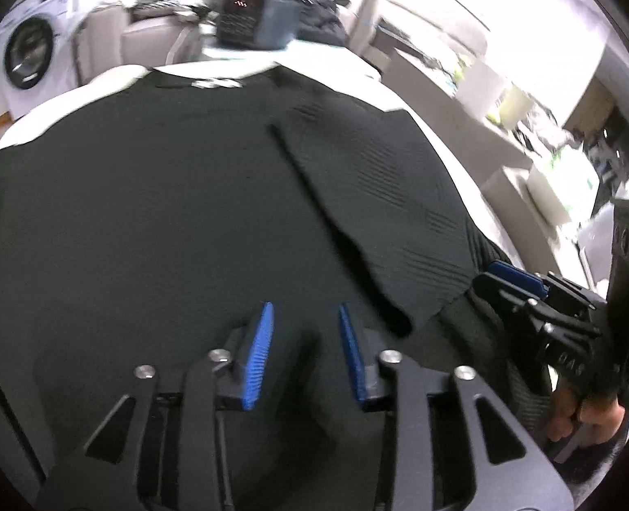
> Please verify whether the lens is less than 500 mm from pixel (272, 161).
yes
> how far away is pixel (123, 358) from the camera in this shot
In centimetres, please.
10.8 cm
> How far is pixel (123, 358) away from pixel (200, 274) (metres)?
0.076 m
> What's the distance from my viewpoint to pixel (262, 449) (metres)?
0.111 m
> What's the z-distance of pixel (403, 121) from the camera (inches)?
12.9 in
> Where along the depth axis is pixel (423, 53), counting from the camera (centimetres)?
146.4 cm
